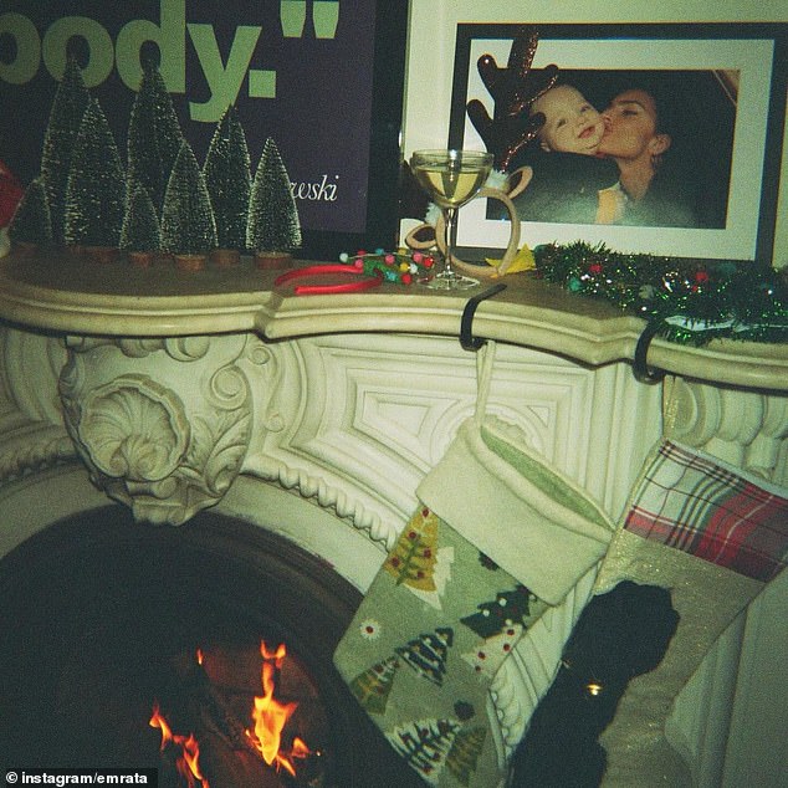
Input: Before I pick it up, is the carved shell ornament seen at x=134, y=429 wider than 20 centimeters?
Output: No.
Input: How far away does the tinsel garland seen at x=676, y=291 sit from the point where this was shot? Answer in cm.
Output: 125.1 centimeters.
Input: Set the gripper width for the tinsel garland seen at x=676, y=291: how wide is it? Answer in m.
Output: 0.085 meters.
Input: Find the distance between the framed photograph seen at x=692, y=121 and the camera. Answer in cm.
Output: 140.4 centimeters.
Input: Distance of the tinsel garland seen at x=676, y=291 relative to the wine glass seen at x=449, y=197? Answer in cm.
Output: 27.9 centimeters.
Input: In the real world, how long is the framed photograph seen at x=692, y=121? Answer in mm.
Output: 403 millimeters.
